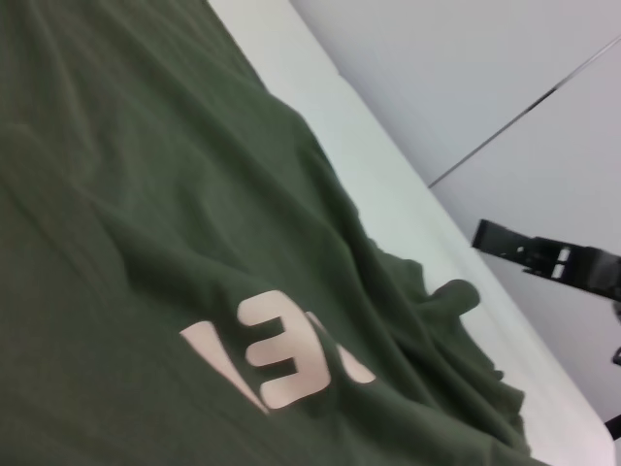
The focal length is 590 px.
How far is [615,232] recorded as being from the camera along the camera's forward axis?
776 mm

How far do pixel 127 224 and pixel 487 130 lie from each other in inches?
27.43

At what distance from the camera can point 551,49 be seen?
0.790m

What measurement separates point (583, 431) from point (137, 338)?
607 millimetres

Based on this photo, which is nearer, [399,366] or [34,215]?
[34,215]

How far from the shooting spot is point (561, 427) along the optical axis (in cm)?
60.8

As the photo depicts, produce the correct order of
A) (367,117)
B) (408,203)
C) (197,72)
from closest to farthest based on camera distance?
(197,72), (408,203), (367,117)

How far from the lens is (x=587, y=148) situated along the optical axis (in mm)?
781

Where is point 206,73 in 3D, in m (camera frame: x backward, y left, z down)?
(-0.436, 0.072, -0.120)

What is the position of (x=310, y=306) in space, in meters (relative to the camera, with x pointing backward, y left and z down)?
(-0.336, -0.003, 0.039)

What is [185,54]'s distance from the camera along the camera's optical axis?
1.414 feet

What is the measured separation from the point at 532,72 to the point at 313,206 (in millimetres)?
516

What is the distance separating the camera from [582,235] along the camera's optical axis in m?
0.793

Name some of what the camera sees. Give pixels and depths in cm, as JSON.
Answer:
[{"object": "shirt", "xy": [146, 193], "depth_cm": 28.2}, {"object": "letters", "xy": [282, 354], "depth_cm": 26.3}]

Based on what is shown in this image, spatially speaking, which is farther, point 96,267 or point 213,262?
point 213,262

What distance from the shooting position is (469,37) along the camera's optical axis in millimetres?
833

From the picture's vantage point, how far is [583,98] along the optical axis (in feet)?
2.554

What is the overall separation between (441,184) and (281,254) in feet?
1.855
